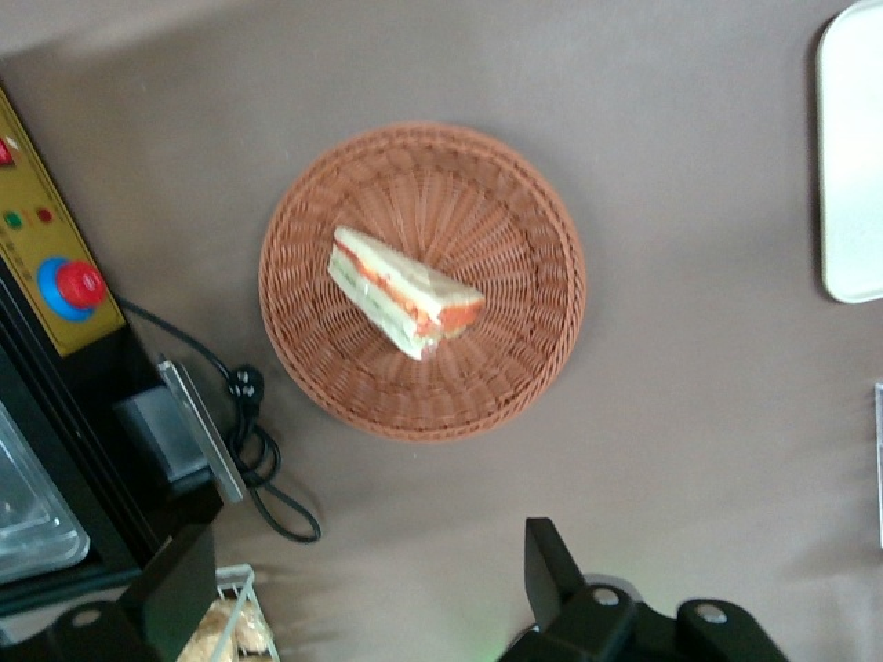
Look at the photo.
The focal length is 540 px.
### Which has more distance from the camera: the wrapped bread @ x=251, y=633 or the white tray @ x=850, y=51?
the wrapped bread

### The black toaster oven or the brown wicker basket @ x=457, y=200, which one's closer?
the black toaster oven

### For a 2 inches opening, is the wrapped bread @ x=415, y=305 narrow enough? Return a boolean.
false

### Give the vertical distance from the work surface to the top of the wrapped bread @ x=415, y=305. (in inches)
3.9 inches

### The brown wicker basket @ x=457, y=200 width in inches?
11.5 inches

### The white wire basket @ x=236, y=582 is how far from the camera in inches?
24.4 inches

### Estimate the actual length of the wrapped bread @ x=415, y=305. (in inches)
5.6 inches

